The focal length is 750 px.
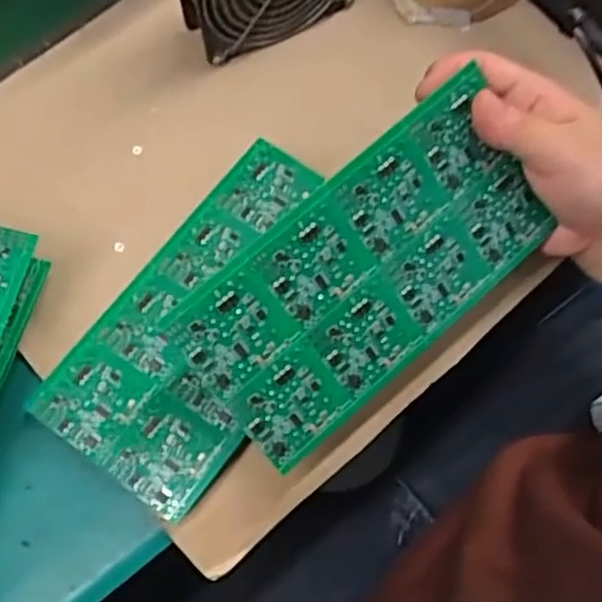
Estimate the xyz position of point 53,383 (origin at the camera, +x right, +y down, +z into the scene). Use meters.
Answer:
(-0.142, 0.048, 0.436)

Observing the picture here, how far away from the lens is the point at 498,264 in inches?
17.34

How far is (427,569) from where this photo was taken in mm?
447

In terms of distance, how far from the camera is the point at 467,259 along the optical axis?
17.02 inches

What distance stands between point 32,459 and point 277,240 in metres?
0.195

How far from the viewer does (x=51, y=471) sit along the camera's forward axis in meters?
0.435

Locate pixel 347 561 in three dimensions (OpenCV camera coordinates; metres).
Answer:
(0.035, 0.193, 0.551)

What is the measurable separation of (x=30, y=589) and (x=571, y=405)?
0.422 metres

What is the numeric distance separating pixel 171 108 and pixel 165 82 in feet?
0.065

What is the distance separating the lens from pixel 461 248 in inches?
16.91

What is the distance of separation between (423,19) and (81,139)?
0.818 feet

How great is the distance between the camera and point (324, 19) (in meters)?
0.538

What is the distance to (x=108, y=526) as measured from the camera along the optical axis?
1.406 feet

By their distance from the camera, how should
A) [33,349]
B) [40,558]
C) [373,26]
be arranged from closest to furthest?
[40,558], [33,349], [373,26]

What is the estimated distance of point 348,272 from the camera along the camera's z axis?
0.404 meters

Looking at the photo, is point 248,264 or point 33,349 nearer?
point 248,264

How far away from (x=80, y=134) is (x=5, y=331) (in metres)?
0.156

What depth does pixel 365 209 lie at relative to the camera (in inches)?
15.81

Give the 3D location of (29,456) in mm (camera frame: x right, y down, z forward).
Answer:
(-158, 90, 437)

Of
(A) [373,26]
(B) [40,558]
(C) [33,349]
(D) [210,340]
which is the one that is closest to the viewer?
(D) [210,340]

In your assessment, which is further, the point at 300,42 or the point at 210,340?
the point at 300,42

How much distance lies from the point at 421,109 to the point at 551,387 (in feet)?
1.007

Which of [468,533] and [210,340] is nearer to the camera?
[210,340]
